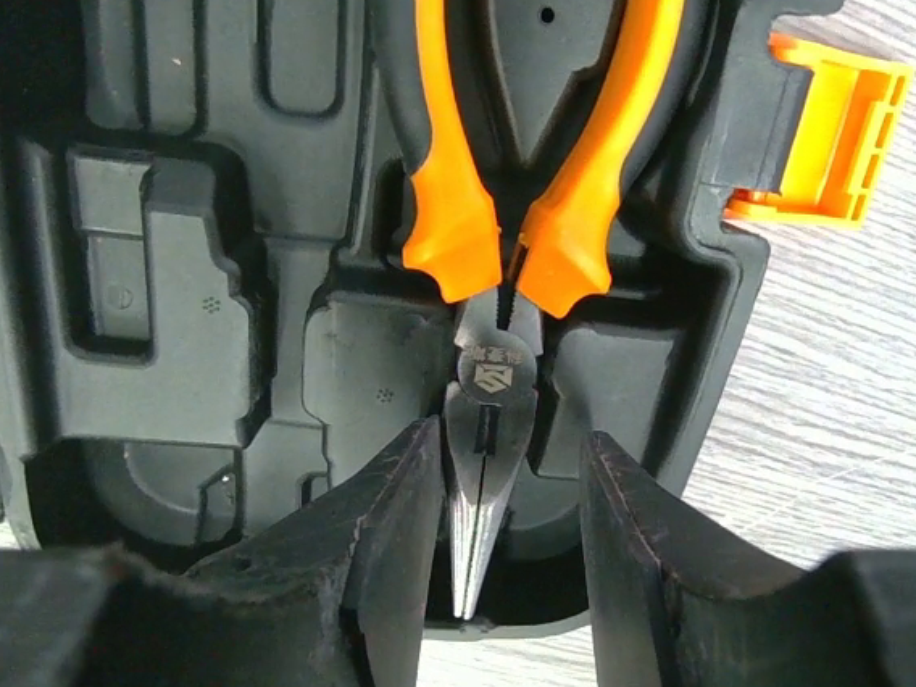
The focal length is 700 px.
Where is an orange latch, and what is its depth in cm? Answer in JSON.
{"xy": [853, 104], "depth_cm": 15.7}
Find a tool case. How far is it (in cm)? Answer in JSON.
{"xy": [145, 337], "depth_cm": 14.6}
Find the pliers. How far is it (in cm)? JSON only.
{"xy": [560, 270], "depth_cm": 13.4}
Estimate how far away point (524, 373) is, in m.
0.147
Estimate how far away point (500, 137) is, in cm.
13.7
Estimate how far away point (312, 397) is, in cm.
14.9
